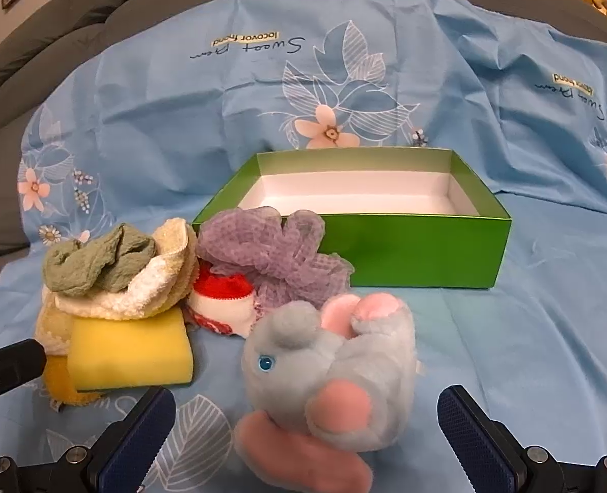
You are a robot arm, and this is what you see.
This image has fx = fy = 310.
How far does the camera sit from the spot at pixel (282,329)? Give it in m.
0.143 m.
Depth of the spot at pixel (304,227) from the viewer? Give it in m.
0.216 m.
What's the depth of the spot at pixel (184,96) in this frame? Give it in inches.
16.0 in.
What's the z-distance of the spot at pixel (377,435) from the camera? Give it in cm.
11.3 cm.
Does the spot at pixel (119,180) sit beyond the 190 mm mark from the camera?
Yes.
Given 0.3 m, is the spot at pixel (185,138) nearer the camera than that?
No.
